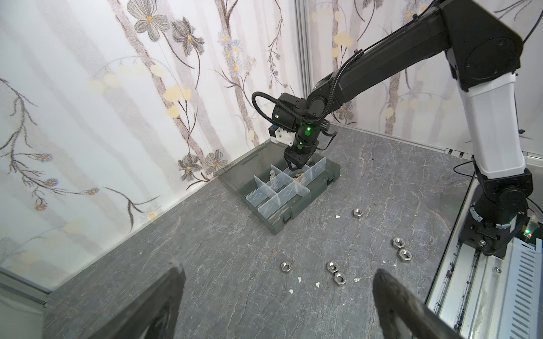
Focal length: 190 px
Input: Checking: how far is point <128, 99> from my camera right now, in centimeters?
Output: Roughly 54.8 centimeters.
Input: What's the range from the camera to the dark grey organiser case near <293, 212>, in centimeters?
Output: Roughly 53.6 centimeters.
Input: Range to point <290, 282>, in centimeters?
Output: Roughly 43.1 centimeters.
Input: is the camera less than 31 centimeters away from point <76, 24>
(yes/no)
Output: No.
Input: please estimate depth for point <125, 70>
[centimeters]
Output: Roughly 52.5 centimeters.
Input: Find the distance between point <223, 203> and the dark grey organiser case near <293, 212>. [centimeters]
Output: Roughly 26.2 centimeters.
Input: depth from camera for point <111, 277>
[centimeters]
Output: Roughly 52.2 centimeters.
